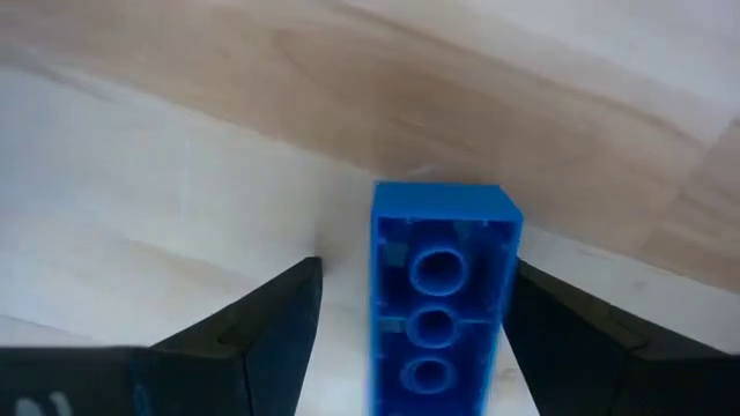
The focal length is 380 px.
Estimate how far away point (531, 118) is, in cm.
9.5
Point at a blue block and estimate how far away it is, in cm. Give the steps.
Pixel: (445, 224)
Edges: (371, 298), (506, 302)
Apparent size = √((506 − 371)² + (302 − 298)²) = 135 px
Actual size ≈ 3.1 cm
Depth = focal length × actual size ÷ apparent size = 380 × 3.1 ÷ 135 = 8.7 cm
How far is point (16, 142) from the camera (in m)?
0.10
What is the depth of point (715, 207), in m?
0.10
